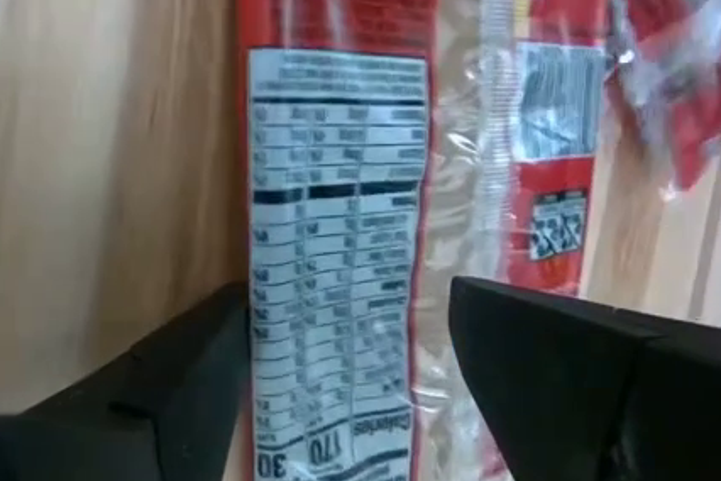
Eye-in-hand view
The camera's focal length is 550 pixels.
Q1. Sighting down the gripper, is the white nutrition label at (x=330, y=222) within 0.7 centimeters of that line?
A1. nope

